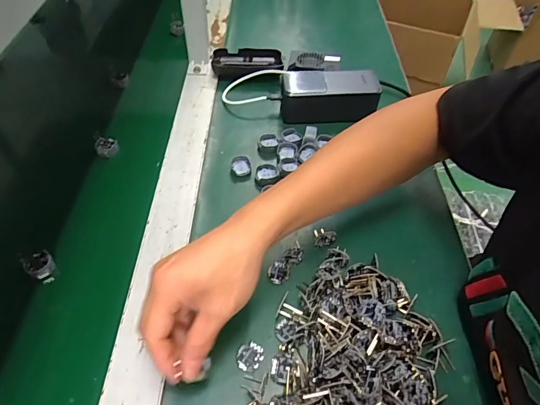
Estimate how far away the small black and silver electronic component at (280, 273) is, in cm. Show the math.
Opposite edges: (278, 260), (278, 284)
True span ≈ 2.5 cm
Apparent span = 284 - 260 = 24 px
Focal length ≈ 390 px
Distance from the camera = focal length * true span / apparent span = 390 * 2.5 / 24 = 40.6 cm
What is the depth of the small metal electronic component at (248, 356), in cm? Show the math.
Opposite edges: (250, 341), (250, 372)
True span ≈ 2.8 cm
Apparent span = 372 - 341 = 31 px
Distance from the camera = focal length * true span / apparent span = 390 * 2.8 / 31 = 35.2 cm
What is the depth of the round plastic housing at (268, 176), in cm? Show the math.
Opposite edges: (254, 176), (279, 176)
True span ≈ 3.0 cm
Apparent span = 279 - 254 = 25 px
Distance from the camera = focal length * true span / apparent span = 390 * 3.0 / 25 = 46.8 cm
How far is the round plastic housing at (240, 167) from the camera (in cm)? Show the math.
Opposite edges: (240, 155), (240, 177)
True span ≈ 2.7 cm
Apparent span = 177 - 155 = 22 px
Distance from the camera = focal length * true span / apparent span = 390 * 2.7 / 22 = 47.9 cm
